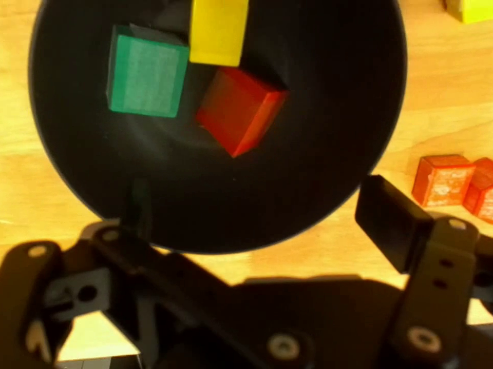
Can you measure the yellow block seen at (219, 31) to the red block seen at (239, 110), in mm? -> 45 mm
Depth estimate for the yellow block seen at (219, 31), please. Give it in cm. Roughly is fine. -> 19 cm
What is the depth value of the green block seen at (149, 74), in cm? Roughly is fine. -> 19 cm
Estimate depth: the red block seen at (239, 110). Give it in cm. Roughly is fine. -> 21 cm
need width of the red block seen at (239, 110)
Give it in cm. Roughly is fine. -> 4 cm
